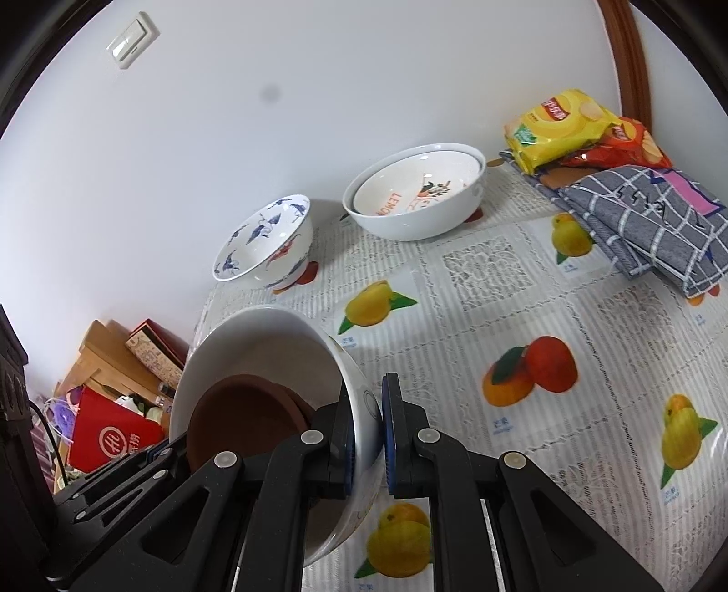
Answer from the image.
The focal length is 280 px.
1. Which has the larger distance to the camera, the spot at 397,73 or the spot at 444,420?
The spot at 397,73
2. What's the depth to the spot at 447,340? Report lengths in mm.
Roughly 248mm
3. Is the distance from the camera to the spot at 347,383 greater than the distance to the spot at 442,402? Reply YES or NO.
NO
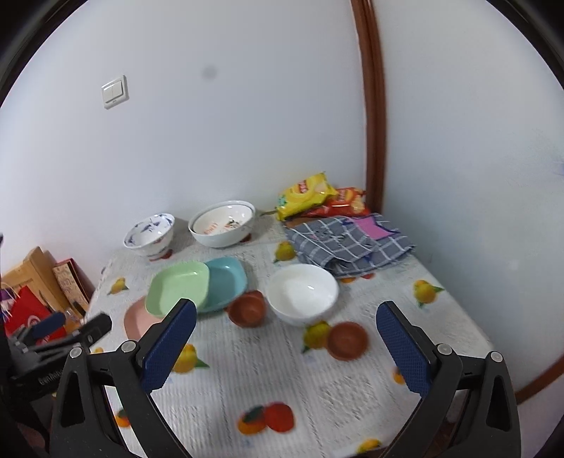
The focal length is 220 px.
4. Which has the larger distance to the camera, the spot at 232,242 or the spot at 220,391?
The spot at 232,242
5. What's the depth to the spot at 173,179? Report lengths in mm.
Roughly 591mm
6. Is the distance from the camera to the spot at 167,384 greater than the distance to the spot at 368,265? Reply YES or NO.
NO
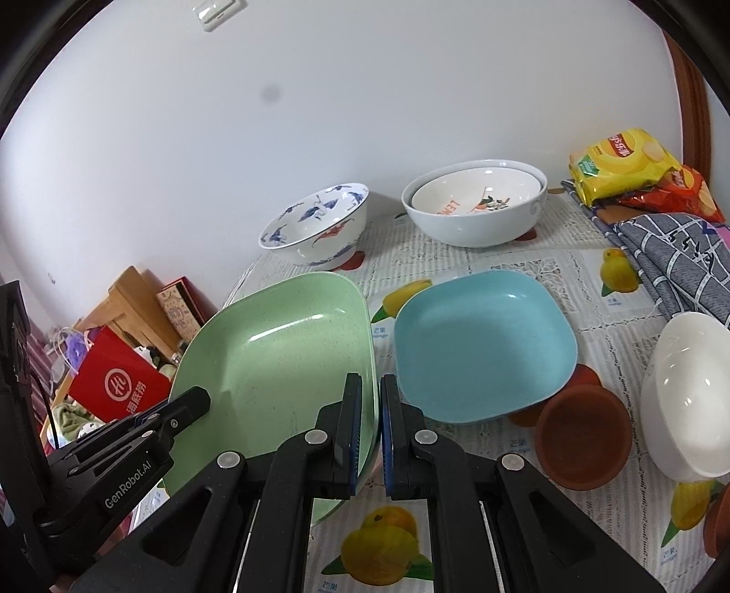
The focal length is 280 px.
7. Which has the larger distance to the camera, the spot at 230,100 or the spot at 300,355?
The spot at 230,100
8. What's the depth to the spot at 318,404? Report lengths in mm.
Roughly 144mm
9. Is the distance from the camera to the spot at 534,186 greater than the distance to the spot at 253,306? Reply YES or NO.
YES
